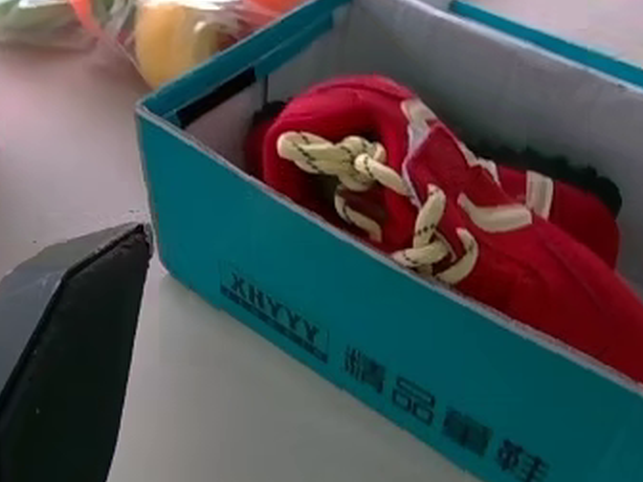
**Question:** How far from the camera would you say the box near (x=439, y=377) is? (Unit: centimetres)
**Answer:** Roughly 22.8 centimetres.

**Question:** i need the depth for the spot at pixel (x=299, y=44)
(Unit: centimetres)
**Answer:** 31.0 centimetres from the camera.

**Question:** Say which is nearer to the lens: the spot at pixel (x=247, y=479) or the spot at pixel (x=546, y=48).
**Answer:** The spot at pixel (x=247, y=479) is closest.

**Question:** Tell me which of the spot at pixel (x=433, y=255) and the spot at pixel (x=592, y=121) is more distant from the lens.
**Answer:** It's the spot at pixel (x=592, y=121).

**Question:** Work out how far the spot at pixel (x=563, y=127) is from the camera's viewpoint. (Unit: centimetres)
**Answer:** The spot at pixel (x=563, y=127) sits about 29.0 centimetres away.

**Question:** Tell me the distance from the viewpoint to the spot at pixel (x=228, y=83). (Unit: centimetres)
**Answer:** Around 28.5 centimetres.

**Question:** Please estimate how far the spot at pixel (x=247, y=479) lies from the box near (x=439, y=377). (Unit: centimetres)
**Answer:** 7.0 centimetres or so.

